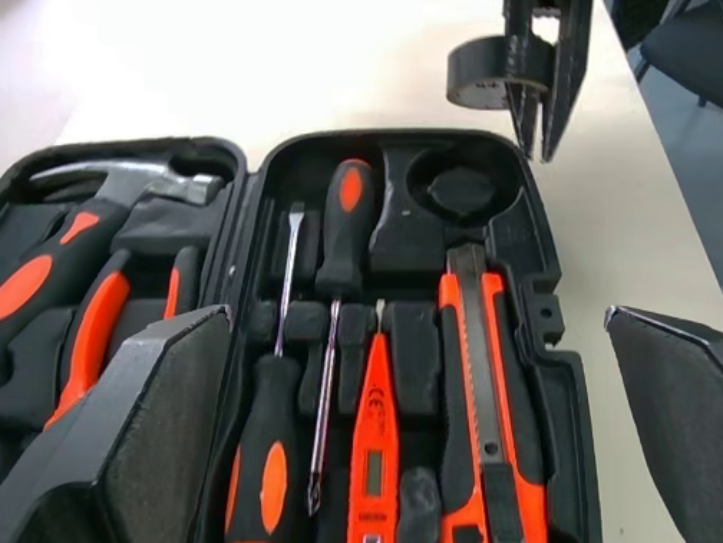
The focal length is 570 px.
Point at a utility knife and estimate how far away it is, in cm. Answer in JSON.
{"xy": [484, 423], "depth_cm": 21.5}
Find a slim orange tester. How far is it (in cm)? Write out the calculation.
Location: (372, 496)
Opposite edges: (351, 458), (397, 459)
Apparent size = √((397 − 351)² + (459 − 458)²) = 46 px
Physical size ≈ 1.7 cm
Distance = focal length × physical size ÷ apparent size = 570 × 1.7 ÷ 46 = 21.1 cm
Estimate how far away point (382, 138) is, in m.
0.315
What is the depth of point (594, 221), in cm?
30.3
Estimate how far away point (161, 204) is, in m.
0.297
